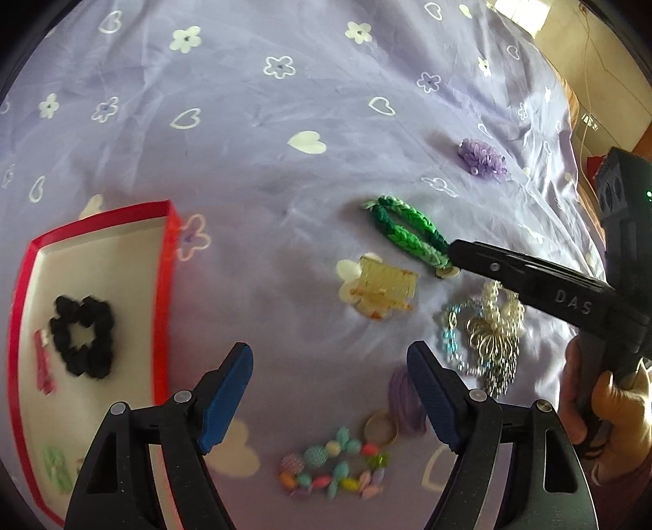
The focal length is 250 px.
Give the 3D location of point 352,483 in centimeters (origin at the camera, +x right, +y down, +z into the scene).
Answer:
(1.4, 11.3, 10.6)

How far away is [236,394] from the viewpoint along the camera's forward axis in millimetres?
84

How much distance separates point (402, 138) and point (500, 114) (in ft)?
0.968

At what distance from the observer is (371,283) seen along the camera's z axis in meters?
0.162

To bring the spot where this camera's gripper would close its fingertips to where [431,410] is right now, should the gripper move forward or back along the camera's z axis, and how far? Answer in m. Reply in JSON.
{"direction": "back", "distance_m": 0.053}

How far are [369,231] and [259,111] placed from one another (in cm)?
17.7

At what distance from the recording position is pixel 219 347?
0.441 feet

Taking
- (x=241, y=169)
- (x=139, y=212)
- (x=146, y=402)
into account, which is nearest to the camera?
(x=146, y=402)

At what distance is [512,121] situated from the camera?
32.0cm

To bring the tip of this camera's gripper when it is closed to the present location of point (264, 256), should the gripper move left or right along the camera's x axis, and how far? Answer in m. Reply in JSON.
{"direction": "left", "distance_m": 0.041}

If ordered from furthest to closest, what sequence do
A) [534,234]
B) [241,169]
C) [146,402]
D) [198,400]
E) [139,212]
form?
[534,234]
[241,169]
[139,212]
[146,402]
[198,400]

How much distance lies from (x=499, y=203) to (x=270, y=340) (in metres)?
0.278

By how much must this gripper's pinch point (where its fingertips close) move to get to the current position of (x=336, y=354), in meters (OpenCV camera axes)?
(0.005, 0.009, 0.011)

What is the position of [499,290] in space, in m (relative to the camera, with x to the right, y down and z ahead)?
(0.140, 0.009, 0.172)

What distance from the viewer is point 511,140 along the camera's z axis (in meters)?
0.344

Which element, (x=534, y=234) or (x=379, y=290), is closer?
(x=379, y=290)

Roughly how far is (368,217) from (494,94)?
1.326ft

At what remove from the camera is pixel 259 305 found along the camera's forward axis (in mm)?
149

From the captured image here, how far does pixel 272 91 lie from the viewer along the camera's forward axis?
229mm

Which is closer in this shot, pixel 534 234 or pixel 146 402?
pixel 146 402

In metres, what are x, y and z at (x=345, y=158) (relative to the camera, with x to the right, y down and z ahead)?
(0.016, -0.108, 0.209)

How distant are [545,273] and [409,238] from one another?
98 mm

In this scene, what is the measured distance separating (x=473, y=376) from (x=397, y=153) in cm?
21.4

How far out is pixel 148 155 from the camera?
182 millimetres

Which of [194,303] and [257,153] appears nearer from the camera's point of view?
[194,303]

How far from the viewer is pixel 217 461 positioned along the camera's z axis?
103mm

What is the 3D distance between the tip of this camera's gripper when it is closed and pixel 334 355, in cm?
1.4
